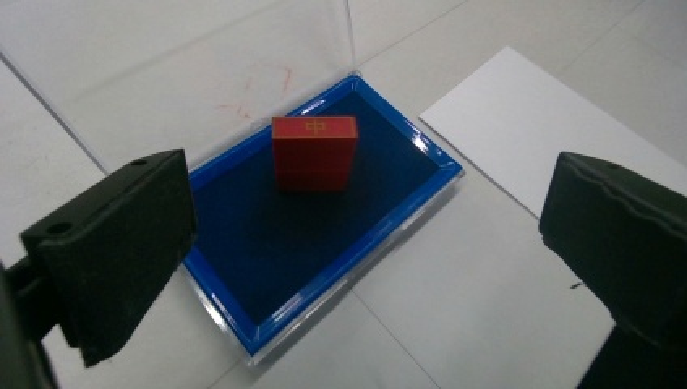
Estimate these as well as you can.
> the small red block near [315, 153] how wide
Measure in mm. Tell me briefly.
It's about 33 mm across.
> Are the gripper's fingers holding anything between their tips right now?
No, they're open and empty.
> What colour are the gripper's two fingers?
The gripper's fingers are black.
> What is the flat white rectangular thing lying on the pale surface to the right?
It looks like a sheet of paper or card.
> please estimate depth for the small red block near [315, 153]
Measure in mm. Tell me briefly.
About 140 mm.
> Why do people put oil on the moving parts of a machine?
Oil reduces friction, so the parts move smoothly and wear out more slowly.
